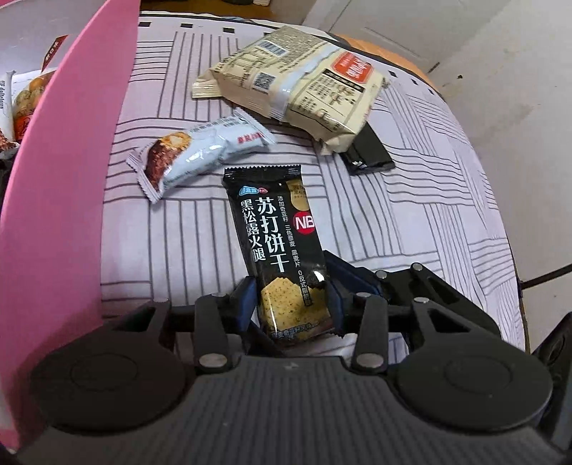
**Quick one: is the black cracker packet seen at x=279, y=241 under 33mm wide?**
No.

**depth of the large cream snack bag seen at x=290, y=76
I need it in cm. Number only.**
18.7

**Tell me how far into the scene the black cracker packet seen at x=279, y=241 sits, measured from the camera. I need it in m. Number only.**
0.163

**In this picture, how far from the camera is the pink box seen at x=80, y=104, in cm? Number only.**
8.0

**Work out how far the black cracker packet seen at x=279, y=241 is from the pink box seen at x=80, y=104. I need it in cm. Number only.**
13.3

